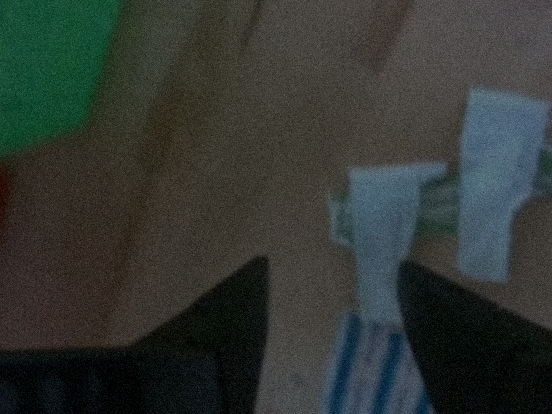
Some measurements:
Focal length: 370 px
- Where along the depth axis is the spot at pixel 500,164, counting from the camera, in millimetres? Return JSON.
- {"result_mm": 112}
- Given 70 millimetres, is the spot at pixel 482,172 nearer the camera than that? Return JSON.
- {"result": false}
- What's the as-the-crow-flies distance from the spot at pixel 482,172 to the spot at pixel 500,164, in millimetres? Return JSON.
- {"result_mm": 6}
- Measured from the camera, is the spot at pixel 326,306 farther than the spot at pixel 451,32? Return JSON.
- {"result": true}
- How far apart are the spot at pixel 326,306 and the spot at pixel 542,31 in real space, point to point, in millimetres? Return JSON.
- {"result_mm": 113}
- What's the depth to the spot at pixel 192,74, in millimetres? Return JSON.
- {"result_mm": 129}
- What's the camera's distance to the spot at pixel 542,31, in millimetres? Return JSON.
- {"result_mm": 106}
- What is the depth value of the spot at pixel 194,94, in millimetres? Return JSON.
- {"result_mm": 130}
